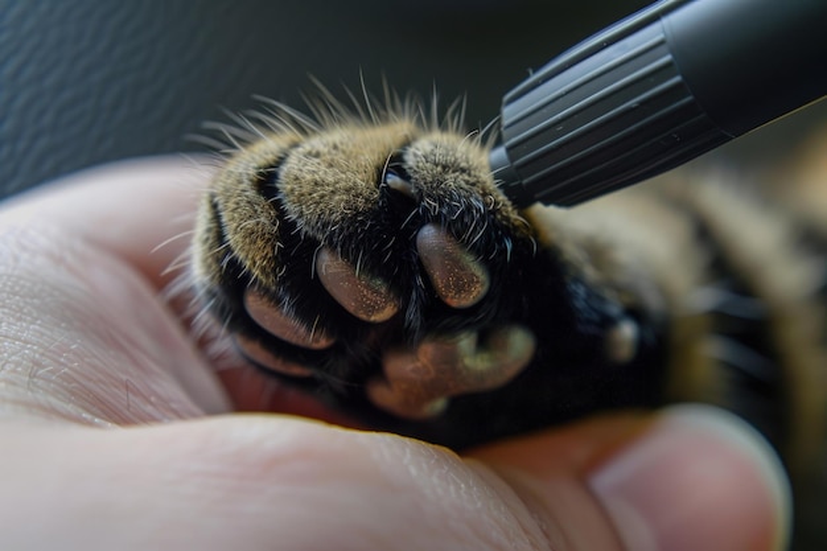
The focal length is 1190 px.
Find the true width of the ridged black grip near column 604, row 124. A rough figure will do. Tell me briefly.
The true width of the ridged black grip near column 604, row 124 is 13 millimetres.
